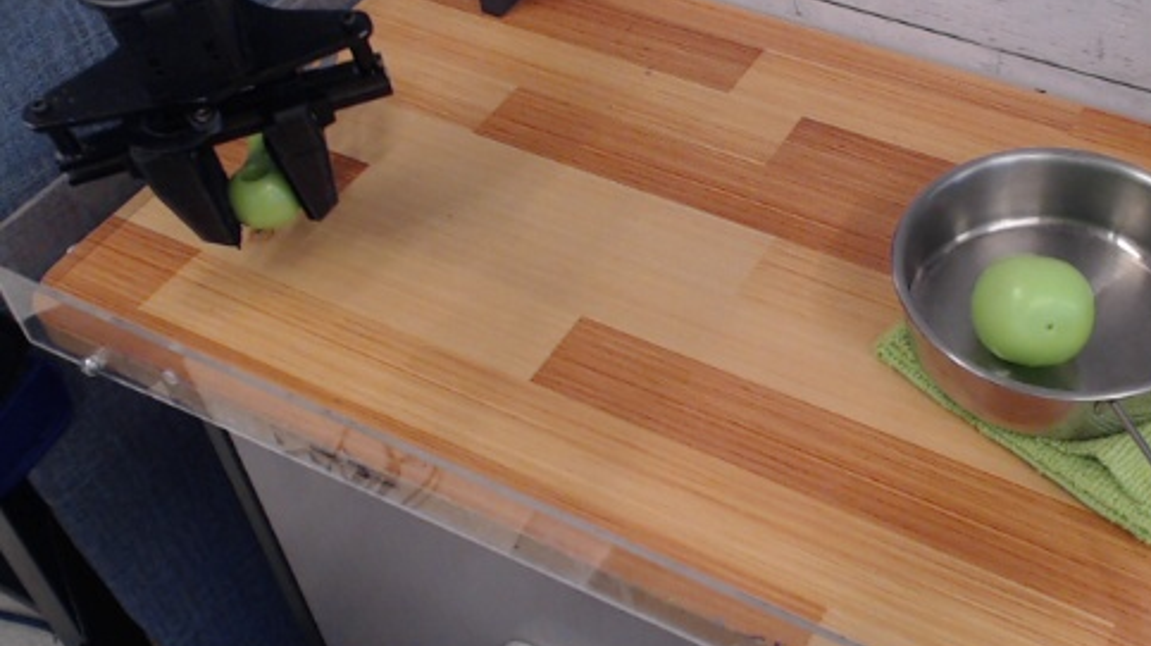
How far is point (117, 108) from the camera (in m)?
0.42
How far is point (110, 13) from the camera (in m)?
0.39
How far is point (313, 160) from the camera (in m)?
0.46
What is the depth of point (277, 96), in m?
0.44
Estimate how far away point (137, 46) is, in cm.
40.7
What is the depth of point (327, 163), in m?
0.46
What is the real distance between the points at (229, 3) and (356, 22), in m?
0.04
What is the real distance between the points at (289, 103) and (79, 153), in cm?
6.5
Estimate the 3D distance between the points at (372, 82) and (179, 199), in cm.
7.0
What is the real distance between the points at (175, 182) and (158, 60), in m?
0.05
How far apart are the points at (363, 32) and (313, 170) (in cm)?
5.1
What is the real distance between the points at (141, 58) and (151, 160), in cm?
3.8
